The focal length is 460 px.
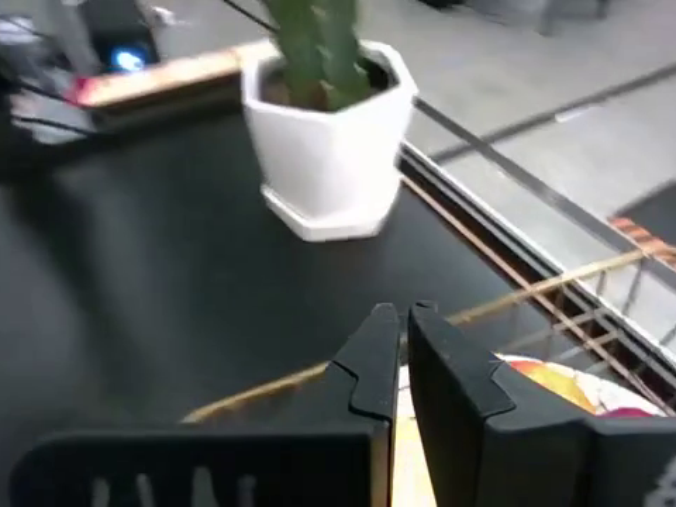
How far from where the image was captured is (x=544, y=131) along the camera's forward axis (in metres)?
2.066

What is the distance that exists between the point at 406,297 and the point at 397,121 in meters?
0.143

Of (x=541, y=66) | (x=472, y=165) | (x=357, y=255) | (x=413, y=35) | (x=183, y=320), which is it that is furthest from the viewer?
(x=413, y=35)

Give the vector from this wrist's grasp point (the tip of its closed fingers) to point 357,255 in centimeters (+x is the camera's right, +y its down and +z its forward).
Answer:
(0.0, -1.6, 31.1)

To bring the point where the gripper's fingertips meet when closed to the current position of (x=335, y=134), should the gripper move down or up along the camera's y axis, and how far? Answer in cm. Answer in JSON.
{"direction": "up", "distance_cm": 10.5}

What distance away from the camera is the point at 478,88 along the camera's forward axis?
7.856 ft

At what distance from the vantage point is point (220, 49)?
2.686 meters

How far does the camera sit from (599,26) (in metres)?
2.936

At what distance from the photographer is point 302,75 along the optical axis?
0.357 meters

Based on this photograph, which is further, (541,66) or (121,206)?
(541,66)

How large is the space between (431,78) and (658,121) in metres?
1.149

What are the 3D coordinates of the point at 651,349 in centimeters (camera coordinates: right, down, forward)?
(23.4, 7.2, 32.6)

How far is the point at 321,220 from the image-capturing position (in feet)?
1.362

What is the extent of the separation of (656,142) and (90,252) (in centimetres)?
232.4

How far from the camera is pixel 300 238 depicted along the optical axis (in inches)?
17.18

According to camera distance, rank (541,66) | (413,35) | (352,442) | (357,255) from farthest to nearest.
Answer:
(413,35) → (541,66) → (357,255) → (352,442)

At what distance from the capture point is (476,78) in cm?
247.4

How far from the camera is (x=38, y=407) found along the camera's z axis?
0.330m

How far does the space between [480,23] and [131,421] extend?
133.07 inches

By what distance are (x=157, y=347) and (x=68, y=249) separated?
155mm

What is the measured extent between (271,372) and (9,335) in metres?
0.211

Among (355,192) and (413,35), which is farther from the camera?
(413,35)

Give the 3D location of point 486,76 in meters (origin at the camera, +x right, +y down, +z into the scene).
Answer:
(0.827, -0.980, 2.484)

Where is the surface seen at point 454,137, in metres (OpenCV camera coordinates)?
(0.534, -0.531, 2.066)

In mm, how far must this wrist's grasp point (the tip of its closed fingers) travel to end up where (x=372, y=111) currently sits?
260

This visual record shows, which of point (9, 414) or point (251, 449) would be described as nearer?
point (251, 449)

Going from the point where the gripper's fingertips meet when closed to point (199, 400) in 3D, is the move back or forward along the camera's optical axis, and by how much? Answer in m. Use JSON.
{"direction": "forward", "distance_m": 0.220}
